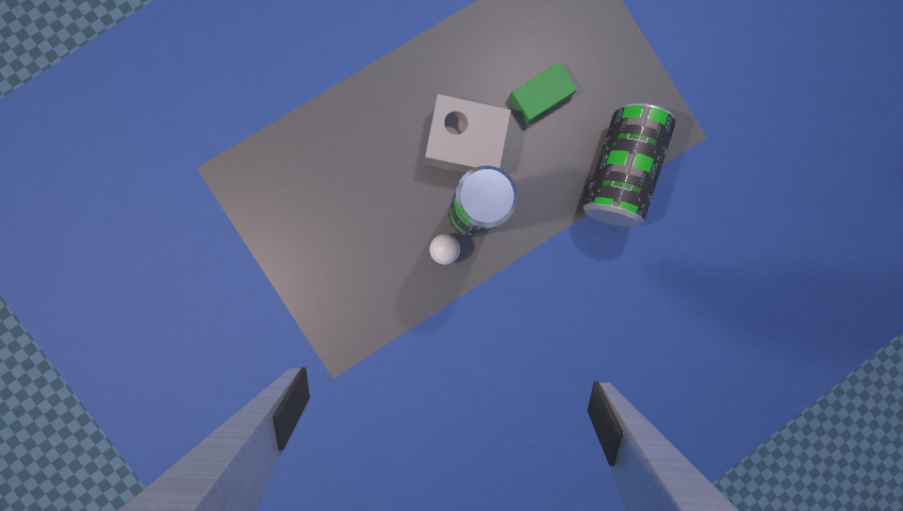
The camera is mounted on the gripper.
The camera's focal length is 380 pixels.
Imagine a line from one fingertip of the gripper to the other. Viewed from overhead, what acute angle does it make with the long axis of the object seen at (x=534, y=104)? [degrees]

35

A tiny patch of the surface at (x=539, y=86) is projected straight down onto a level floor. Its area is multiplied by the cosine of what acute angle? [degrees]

0

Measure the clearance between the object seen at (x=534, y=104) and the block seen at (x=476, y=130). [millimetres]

18

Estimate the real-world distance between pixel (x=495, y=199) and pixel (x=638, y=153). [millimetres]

186

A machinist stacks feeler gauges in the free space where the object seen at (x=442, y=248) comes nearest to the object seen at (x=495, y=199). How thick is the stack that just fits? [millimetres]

8

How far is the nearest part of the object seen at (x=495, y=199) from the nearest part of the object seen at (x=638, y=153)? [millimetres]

99

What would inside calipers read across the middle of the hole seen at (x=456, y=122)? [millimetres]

26

